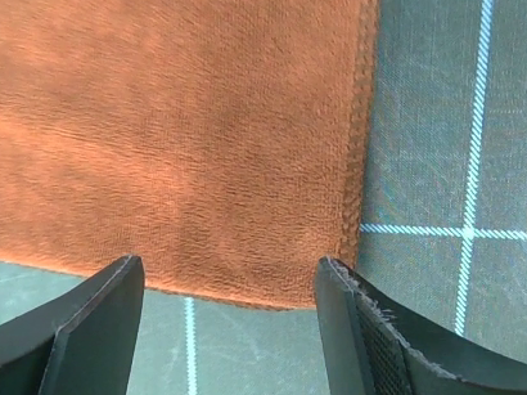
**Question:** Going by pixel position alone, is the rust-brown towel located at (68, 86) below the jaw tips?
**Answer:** no

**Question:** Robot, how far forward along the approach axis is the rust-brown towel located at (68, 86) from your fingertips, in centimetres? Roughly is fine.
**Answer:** 9

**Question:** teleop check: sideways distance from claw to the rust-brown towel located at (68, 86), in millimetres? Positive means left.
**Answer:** 66

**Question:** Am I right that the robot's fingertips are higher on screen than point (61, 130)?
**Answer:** no

